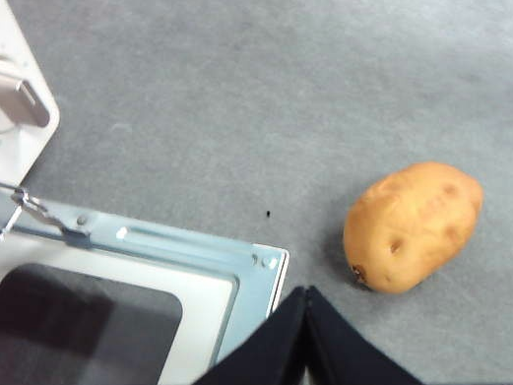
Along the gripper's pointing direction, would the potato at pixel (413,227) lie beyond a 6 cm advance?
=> Yes.
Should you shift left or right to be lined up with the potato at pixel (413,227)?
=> Right.
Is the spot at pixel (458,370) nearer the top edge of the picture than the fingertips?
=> No.
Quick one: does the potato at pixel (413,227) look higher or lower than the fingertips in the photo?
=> Higher.
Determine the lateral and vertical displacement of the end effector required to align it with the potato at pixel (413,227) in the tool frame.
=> Right 5.7 cm, down 2.2 cm.
